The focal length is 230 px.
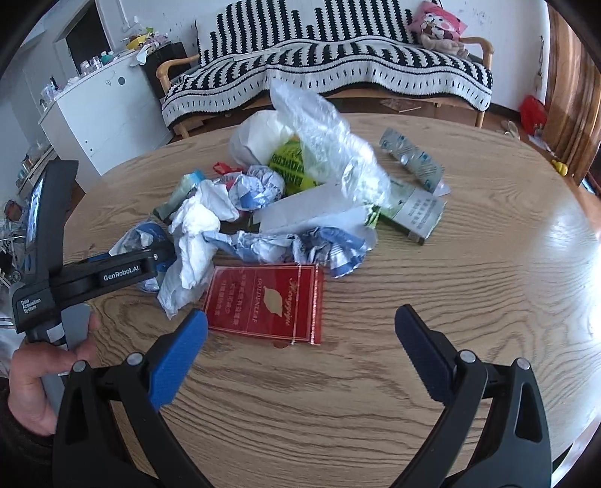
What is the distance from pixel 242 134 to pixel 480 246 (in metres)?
0.273

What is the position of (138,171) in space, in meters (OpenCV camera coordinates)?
(-0.352, -0.160, 0.384)

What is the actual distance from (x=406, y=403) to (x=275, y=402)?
0.301 ft

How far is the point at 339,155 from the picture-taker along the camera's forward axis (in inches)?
6.98

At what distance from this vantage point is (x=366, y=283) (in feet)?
0.576

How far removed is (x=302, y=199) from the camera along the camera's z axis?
0.186 meters

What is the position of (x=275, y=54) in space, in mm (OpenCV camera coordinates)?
(-118, -857, 763)

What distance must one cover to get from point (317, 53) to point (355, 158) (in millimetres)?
901

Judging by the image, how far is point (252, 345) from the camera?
16.0 centimetres

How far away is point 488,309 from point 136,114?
6.154ft

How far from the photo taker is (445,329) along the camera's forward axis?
14.2 cm

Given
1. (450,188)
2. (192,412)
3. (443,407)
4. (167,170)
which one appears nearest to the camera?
(443,407)

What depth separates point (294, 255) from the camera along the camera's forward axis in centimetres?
16.4

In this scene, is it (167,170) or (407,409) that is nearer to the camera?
(407,409)

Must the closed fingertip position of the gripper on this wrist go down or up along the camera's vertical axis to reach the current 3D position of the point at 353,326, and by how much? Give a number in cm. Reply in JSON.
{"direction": "down", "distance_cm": 2.2}

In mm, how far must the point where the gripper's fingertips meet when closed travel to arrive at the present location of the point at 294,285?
25

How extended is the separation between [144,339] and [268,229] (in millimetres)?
167

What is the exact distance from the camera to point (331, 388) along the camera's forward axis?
135 millimetres

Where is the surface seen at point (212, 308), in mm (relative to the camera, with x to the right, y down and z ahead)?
(-68, 47, 160)

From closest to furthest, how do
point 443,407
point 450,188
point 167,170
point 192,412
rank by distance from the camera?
point 443,407 → point 192,412 → point 450,188 → point 167,170

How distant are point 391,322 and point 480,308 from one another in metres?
0.083

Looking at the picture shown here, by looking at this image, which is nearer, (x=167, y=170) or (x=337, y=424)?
(x=337, y=424)

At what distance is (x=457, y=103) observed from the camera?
71.1 cm

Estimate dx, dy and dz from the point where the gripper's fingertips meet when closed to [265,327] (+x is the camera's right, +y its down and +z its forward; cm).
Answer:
(-2.5, 1.7, 1.5)

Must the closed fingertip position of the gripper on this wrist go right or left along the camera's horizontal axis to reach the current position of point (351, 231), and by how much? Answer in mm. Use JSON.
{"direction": "right", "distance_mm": 37}

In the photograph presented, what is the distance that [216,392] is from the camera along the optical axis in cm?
14.2

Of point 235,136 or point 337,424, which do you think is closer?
point 337,424
